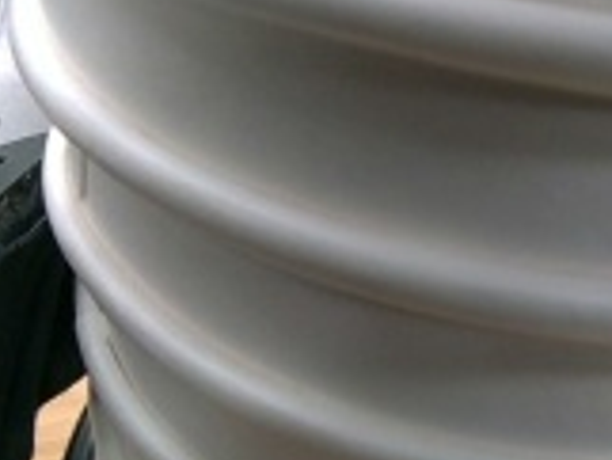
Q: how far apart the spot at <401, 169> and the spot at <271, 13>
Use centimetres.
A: 1.0 cm
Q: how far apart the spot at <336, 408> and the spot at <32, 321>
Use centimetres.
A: 4.2 cm
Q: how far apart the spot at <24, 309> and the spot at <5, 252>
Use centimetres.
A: 0.6 cm
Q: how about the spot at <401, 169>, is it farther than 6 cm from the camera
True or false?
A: False
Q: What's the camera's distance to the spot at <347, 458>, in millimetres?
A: 51 mm
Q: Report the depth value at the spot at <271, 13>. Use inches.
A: 1.6 in
